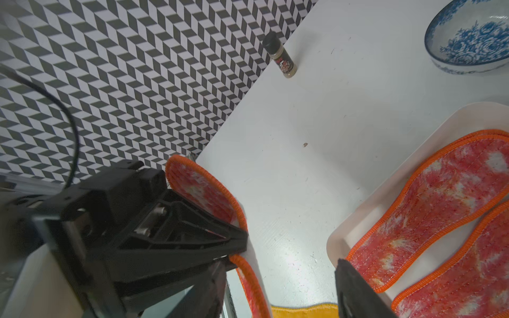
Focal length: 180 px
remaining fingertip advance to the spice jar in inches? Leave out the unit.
16.8
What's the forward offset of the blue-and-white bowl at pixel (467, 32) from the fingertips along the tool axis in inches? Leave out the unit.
10.2
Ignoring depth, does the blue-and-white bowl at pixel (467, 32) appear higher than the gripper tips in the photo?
yes
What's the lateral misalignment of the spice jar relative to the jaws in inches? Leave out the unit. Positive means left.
-0.4
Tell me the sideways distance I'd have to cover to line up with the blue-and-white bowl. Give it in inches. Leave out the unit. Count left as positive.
-11.6
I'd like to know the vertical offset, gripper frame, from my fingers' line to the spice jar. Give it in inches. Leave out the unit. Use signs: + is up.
+5.4
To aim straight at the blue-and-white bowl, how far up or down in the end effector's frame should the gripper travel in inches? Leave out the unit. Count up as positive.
+5.4
